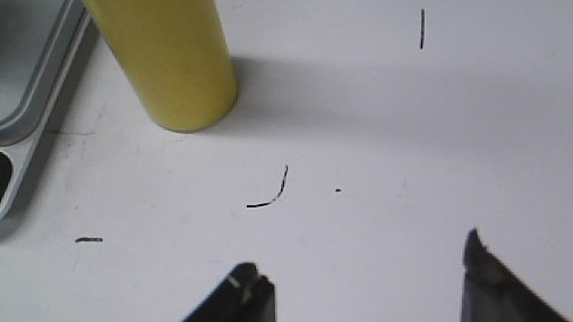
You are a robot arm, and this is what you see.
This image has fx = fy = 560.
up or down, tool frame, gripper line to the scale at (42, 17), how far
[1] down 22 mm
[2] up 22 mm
[2]
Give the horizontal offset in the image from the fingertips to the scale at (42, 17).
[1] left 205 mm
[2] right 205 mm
[1]
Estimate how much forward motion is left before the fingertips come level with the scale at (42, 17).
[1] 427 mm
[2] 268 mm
[2]
